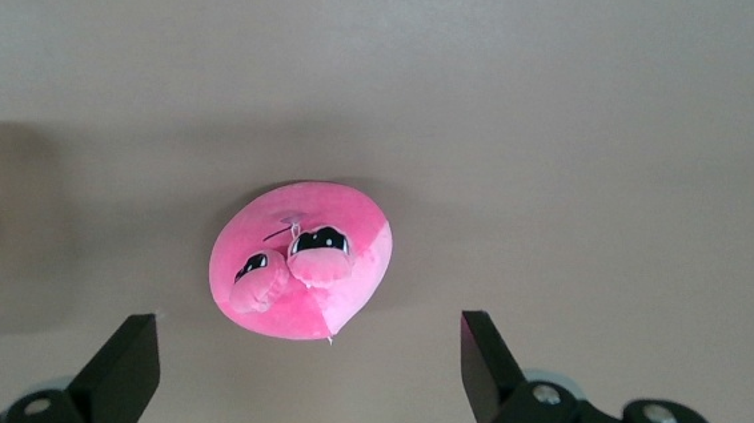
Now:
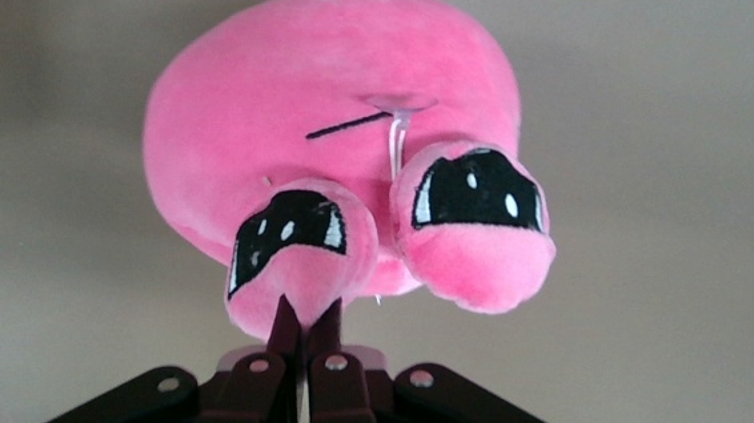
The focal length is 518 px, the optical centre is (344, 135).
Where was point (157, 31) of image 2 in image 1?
[150, 174]
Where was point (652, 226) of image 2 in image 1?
[581, 236]
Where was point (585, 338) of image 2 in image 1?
[563, 350]
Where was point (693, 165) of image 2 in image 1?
[594, 178]
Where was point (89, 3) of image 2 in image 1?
[99, 166]
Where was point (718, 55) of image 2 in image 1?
[576, 88]
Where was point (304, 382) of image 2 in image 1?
on the gripper
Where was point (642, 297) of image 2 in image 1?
[599, 300]
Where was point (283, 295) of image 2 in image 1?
moved
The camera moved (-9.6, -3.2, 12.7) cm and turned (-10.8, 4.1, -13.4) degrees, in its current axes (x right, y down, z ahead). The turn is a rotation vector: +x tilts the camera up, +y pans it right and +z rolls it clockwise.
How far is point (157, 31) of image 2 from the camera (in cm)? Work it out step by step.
Same point in image 1: (150, 174)
Lens distortion: small
Without the rotation = (150, 174) rotated by (10.8, -4.1, 13.4) degrees = (112, 24)
Parallax in x = 112 − 157 = -45 px
Pixels from centre = 112 − 344 = -232 px
Depth = (focal length × move right − pixels from centre × move ahead) ÷ parallax = (518 × (-9.6) − (-232) × 12.7) ÷ (-45) = (-4972.8 − (-2946.4)) ÷ (-45) = -2026.4 ÷ (-45) = 45.0 cm
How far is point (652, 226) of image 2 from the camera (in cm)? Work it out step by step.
Same point in image 1: (581, 236)
Lens distortion: small
Without the rotation = (581, 236) rotated by (10.8, -4.1, 13.4) degrees = (515, 181)
Parallax in x = 515 − 652 = -137 px
Pixels from centre = 515 − 344 = 171 px
Depth = (focal length × move right − pixels from centre × move ahead) ÷ parallax = (518 × (-9.6) − 171 × 12.7) ÷ (-137) = (-4972.8 − 2171.7) ÷ (-137) = -7144.5 ÷ (-137) = 52.1 cm
